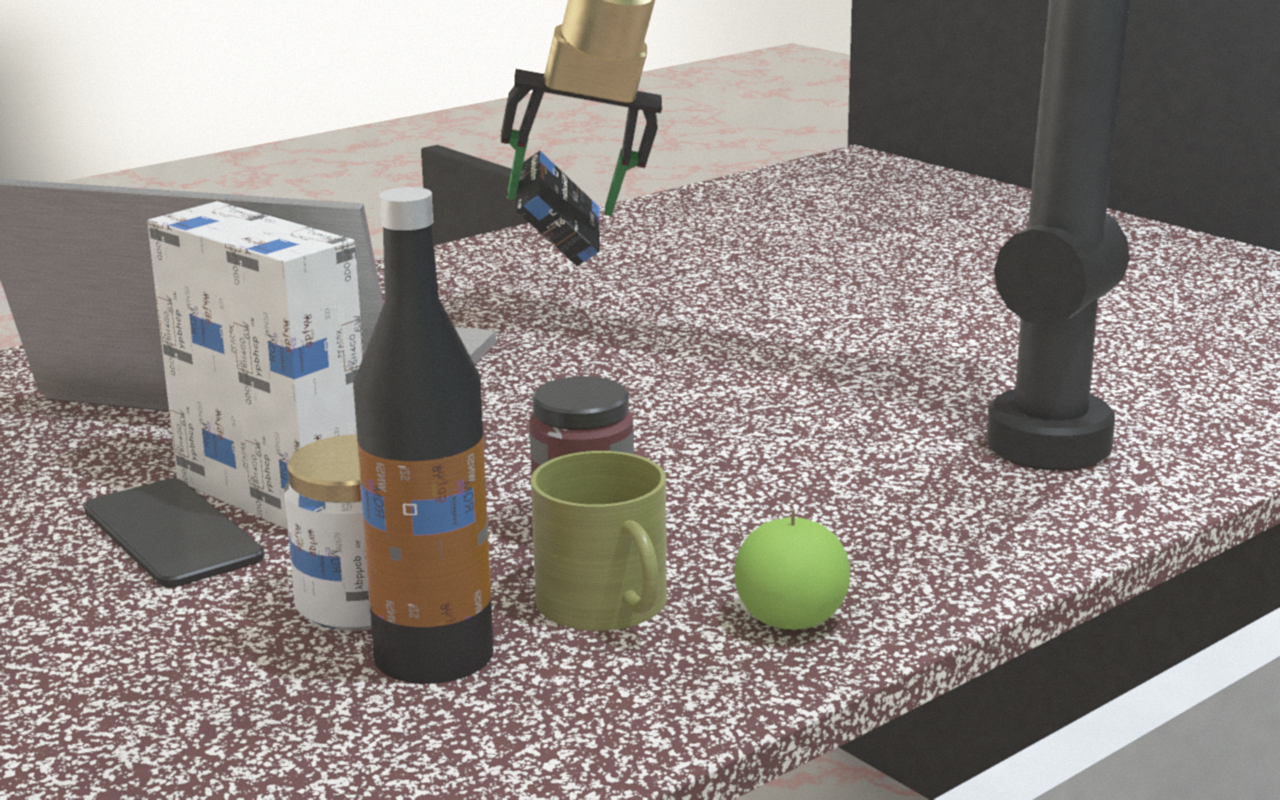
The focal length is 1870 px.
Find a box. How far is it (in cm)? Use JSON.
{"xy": [558, 209], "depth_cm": 167.3}
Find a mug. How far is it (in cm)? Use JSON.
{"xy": [599, 543], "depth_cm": 119.1}
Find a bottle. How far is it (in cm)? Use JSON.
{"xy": [422, 467], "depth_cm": 110.0}
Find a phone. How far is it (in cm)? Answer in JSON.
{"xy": [173, 532], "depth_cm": 133.9}
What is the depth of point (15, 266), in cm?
151.7
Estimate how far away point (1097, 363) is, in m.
1.65
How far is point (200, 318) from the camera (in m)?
1.35
